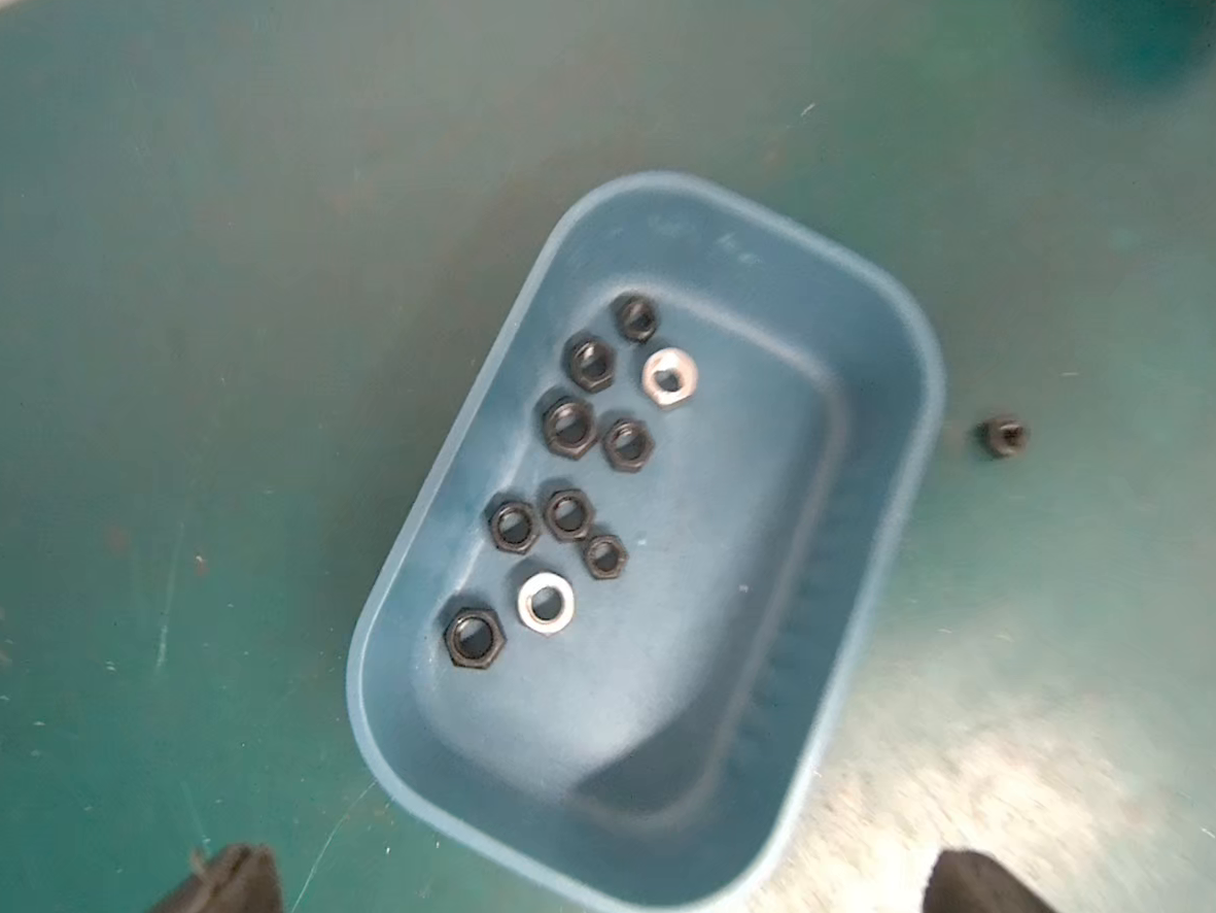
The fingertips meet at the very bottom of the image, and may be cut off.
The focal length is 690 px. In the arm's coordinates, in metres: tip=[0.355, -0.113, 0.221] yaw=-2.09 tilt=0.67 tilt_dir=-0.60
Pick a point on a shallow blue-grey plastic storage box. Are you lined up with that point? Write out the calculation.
Shallow blue-grey plastic storage box: pixel (610, 761)
Where the gripper would land if lowered straight down: (573, 729)
Offset right in the picture ≈ 0.016 m
Offset up in the picture ≈ -0.013 m
Picture right, in the arm's axes = (cos(yaw), sin(yaw)) = (cos(-2.09), sin(-2.09)) = (-0.496, -0.868)
Picture up, in the arm's axes = (-sin(yaw), cos(yaw)) = (0.868, -0.496)
Move = offset right × picture right + offset up × picture up = 0.016 × (-0.496, -0.868) + (-0.013) × (0.868, -0.496) = (-0.019, -0.007) m
Target = tip + move = (0.355, -0.113) + (-0.019, -0.007) = (0.336, -0.120) m
Length of the move = √((-0.019)² + (-0.007)²) = 0.02025 m
Lined up (within 0.02 m)? 0.02025 ≥ 0.02, so no
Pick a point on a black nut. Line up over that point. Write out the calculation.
Black nut: pixel (473, 636)
Where the gripper would land if lowered straight down: (573, 729)
Offset right in the picture ≈ -0.044 m
Offset up in the picture ≈ 0.036 m
Picture right, in the arm's axes = (cos(yaw), sin(yaw)) = (cos(-2.09), sin(-2.09)) = (-0.496, -0.868)
Picture up, in the arm's axes = (-sin(yaw), cos(yaw)) = (0.868, -0.496)
Move = offset right × picture right + offset up × picture up = -0.044 × (-0.496, -0.868) + 0.036 × (0.868, -0.496) = (0.053, 0.020) m
Target = tip + move = (0.355, -0.113) + (0.053, 0.020) = (0.408, -0.093) m
Length of the move = √(0.053² + 0.020²) = 0.057 m
Lined up before the move (within 0.02 m)? 0.057 ≥ 0.02, so no
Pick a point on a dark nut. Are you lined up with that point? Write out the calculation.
Dark nut: pixel (630, 443)
Where the gripper would land if lowered straight down: (573, 729)
Offset right in the picture ≈ 0.025 m
Offset up in the picture ≈ 0.117 m
Picture right, in the arm's axes = (cos(yaw), sin(yaw)) = (cos(-2.09), sin(-2.09)) = (-0.496, -0.868)
Picture up, in the arm's axes = (-sin(yaw), cos(yaw)) = (0.868, -0.496)
Move = offset right × picture right + offset up × picture up = 0.025 × (-0.496, -0.868) + 0.117 × (0.868, -0.496) = (0.089, -0.080) m
Target = tip + move = (0.355, -0.113) + (0.089, -0.080) = (0.444, -0.193) m
Length of the move = √(0.089² + (-0.080)²) = 0.120 m
Lined up (within 0.02 m)? 0.120 ≥ 0.02, so no
